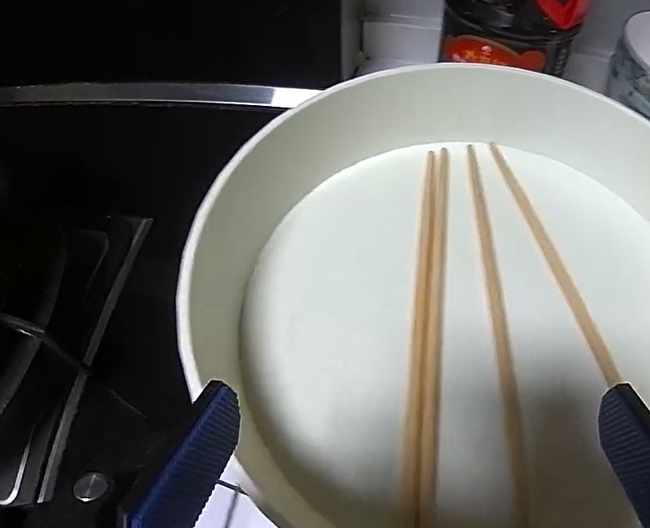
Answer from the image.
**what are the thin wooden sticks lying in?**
a round white pan or bowl

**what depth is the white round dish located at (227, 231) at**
Maybe 9.5 inches.

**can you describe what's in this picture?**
a gripper with dark blue ridged fingers is over a big round white container holding four thin wooden sticks, with a black stovetop on the left and a dark container with a red and orange label behind.

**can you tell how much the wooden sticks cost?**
no, the photo doesn't show what they cost.

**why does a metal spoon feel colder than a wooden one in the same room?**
metal conducts heat away from your hand faster than wood does.

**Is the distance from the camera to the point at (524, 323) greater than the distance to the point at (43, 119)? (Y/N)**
N.

